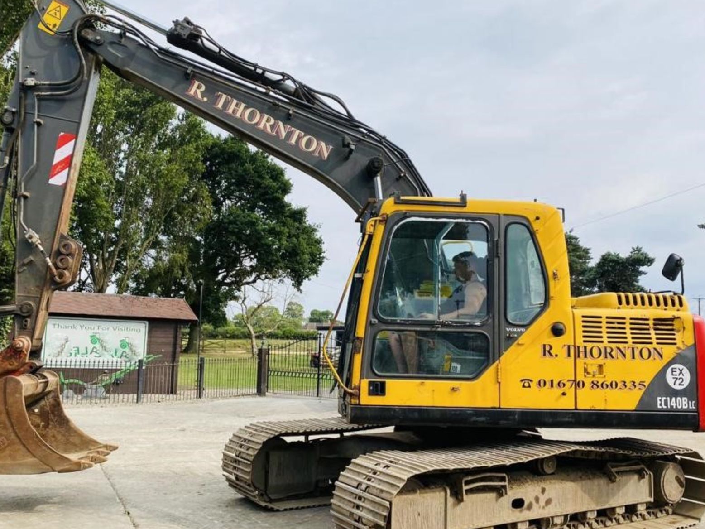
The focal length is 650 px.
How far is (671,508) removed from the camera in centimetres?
618

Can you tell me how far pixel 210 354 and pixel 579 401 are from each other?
125ft

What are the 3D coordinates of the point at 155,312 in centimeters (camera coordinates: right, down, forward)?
(-607, 147, 1983)

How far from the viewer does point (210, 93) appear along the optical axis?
6374 millimetres

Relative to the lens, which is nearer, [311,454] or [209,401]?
[311,454]

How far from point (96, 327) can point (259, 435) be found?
13.8 metres

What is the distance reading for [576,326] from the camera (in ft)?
17.6

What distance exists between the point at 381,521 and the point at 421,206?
2467 mm

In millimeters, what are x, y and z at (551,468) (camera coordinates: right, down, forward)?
(1649, 1694, 5389)

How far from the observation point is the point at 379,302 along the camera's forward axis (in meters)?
5.18

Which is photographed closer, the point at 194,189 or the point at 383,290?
the point at 383,290

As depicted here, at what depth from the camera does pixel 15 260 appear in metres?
5.90

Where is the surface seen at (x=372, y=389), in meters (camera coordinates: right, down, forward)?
(0.16, 0.98, 5.07)

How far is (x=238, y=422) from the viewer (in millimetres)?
13349

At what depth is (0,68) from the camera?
2194 centimetres

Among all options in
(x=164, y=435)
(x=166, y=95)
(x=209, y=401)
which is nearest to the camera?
(x=166, y=95)

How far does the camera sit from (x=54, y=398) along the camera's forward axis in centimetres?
605

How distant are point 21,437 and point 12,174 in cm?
248

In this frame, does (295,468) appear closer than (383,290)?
No

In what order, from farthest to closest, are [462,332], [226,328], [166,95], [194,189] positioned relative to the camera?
[226,328]
[194,189]
[166,95]
[462,332]

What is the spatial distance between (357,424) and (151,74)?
3.91 meters

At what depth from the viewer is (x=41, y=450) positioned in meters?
5.39

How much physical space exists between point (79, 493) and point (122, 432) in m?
4.91
